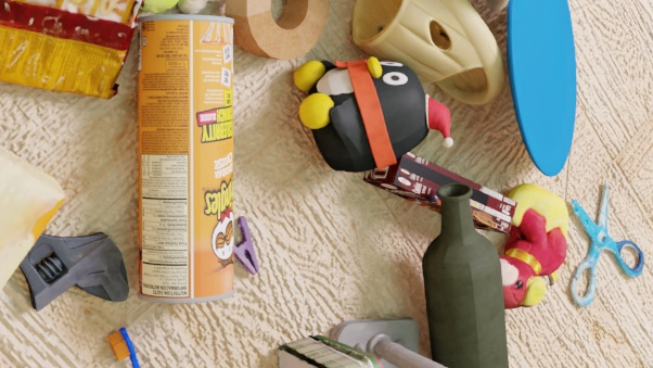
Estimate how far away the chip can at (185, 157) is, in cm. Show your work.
Edges: (182, 13), (185, 302)
Real span across the line of sight ≈ 22.5 cm
Apparent span = √((185 - 182)² + (302 - 13)²) = 289 px
Focal length ≈ 1000 px
Distance = focal length · real span / apparent span = 1000 · 22.5 / 289 = 77.9 cm
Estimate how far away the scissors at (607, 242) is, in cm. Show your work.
Edges: (575, 199), (576, 306)
Real span across the line of sight ≈ 11.4 cm
Apparent span = √((576 - 575)² + (306 - 199)²) = 107 px
Distance = focal length · real span / apparent span = 1000 · 11.4 / 107 = 106.5 cm
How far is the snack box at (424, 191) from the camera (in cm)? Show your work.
Edges: (367, 172), (510, 231)
Real span across the line of sight ≈ 14.3 cm
Apparent span = √((510 - 367)² + (231 - 172)²) = 155 px
Distance = focal length · real span / apparent span = 1000 · 14.3 / 155 = 92.3 cm
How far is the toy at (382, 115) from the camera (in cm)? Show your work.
Edges: (298, 114), (450, 114)
Real span across the line of sight ≈ 12.9 cm
Apparent span = 450 - 298 = 152 px
Distance = focal length · real span / apparent span = 1000 · 12.9 / 152 = 84.9 cm
